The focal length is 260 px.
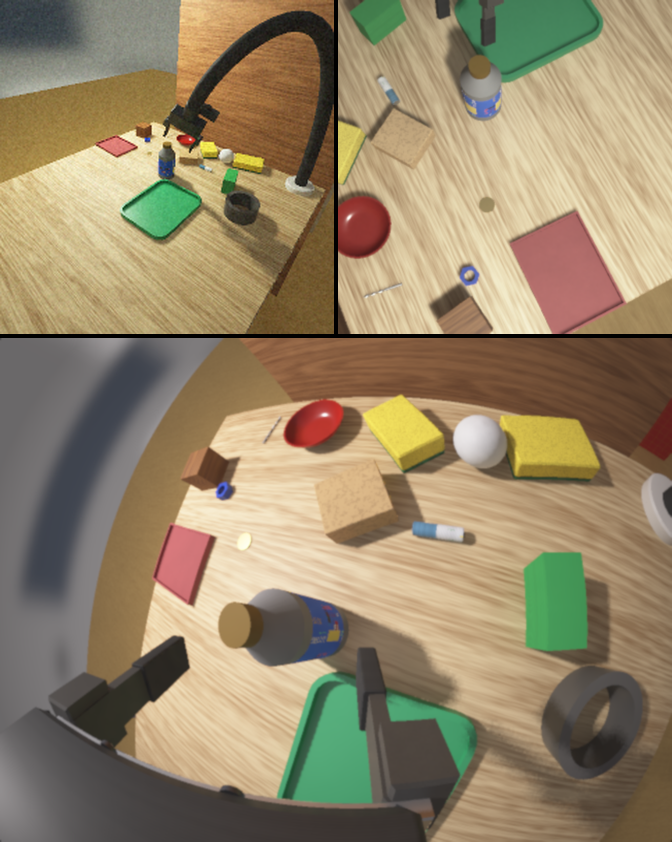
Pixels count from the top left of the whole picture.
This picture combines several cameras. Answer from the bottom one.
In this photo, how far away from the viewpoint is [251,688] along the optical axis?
11.81 inches

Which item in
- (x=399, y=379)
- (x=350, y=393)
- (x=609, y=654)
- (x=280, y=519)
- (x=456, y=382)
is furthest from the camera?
(x=350, y=393)

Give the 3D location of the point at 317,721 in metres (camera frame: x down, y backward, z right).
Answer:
(0.141, -0.257, -0.020)

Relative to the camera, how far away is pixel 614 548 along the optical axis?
0.158 m

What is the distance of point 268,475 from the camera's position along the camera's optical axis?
0.344m

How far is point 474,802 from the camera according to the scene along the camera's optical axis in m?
0.178

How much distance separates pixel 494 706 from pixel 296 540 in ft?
0.915

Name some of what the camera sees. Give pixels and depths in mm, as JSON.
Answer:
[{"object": "tray", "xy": [342, 749], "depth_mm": 241}, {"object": "bottle", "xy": [284, 627], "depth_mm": 172}, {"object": "box", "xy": [354, 501], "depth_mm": 247}, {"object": "ball", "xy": [480, 441], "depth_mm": 186}, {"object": "sponge", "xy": [405, 433], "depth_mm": 234}, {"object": "battery", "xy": [438, 532], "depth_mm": 228}]

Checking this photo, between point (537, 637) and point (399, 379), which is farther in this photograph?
point (399, 379)

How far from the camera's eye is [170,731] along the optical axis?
1.185 ft

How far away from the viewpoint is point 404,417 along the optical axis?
237 millimetres

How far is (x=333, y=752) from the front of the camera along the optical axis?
0.244m

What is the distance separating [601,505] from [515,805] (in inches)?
13.10

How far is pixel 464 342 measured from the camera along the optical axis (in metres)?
0.256

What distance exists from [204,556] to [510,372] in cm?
61.8

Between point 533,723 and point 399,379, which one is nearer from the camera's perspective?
point 533,723

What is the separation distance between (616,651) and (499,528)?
18.5cm

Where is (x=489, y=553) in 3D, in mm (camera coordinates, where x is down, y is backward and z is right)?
(-35, -218, 147)
